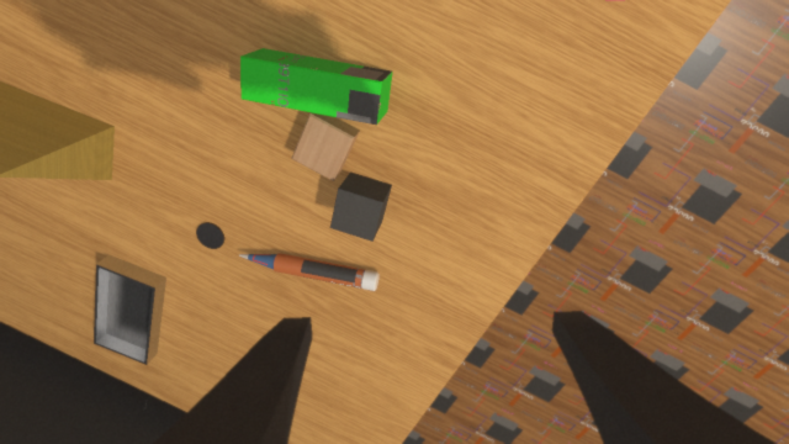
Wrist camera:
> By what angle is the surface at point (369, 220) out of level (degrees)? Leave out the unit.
0
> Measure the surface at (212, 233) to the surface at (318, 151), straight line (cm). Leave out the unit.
11.9
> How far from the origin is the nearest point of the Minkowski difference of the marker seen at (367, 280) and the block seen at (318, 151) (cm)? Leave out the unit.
6.8
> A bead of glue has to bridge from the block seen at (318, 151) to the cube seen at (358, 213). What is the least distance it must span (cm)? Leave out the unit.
0.6
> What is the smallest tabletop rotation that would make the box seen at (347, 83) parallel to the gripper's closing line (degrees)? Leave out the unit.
9
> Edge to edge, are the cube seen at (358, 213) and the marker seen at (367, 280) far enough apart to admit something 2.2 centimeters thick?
yes
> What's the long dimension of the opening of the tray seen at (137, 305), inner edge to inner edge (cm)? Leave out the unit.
8.3
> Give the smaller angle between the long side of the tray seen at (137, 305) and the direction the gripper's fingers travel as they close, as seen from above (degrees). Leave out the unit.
70
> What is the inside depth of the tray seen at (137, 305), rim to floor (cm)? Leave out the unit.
1.2
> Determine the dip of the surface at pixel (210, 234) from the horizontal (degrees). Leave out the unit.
0
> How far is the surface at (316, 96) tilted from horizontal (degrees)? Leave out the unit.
0
